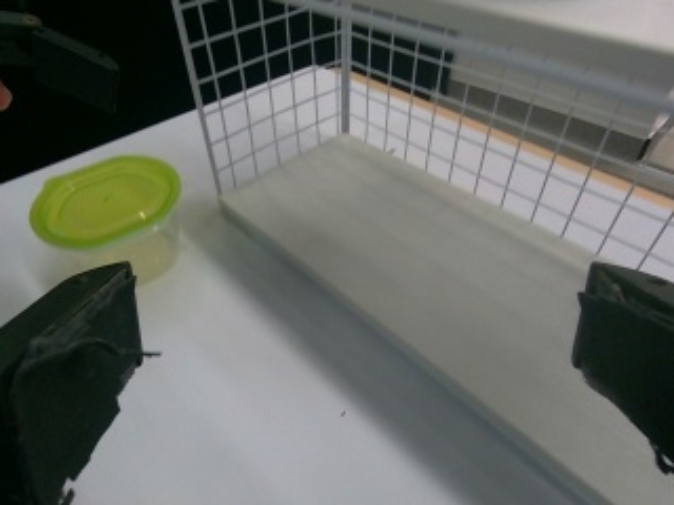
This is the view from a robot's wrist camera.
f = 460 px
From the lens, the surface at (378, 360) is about 28.8 cm away.
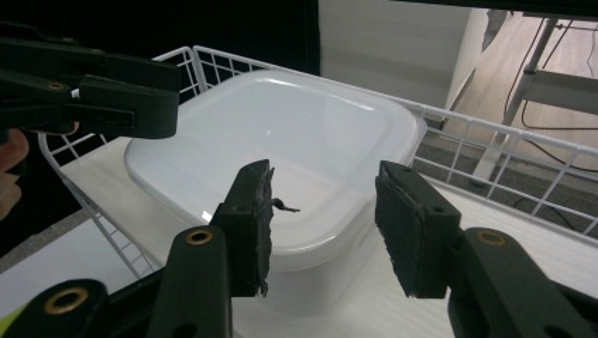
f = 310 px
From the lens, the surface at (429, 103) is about 160.9 cm away.
